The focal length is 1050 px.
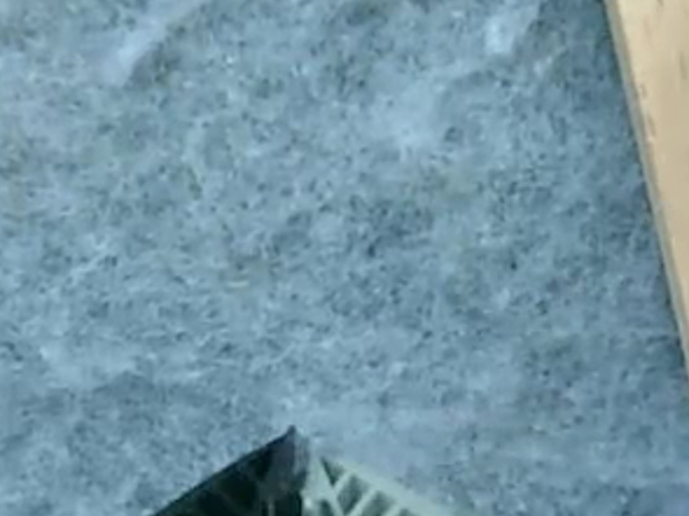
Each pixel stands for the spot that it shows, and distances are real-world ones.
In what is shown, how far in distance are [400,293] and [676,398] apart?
0.124ft

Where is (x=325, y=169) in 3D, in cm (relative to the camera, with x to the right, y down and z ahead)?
(-0.2, -1.1, 13.3)

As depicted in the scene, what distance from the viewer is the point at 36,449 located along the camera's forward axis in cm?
14.3

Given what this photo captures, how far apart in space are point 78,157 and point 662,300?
76mm

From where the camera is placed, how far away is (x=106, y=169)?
0.446ft

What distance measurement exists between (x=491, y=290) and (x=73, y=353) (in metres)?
0.056

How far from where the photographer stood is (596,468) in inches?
5.36

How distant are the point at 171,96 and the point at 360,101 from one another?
0.024 m

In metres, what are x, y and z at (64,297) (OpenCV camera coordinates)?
(-0.037, 0.005, 0.139)

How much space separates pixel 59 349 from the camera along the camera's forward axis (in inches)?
5.53

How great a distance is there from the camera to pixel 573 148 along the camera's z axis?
0.130m

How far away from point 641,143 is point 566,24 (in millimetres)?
17

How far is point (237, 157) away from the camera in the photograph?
13.4 cm

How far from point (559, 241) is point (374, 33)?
0.034 meters

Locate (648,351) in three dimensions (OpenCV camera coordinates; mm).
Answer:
(39, 12, 133)

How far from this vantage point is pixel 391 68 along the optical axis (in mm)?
130

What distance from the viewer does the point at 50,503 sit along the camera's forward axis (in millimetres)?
144

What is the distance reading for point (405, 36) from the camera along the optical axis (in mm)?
130
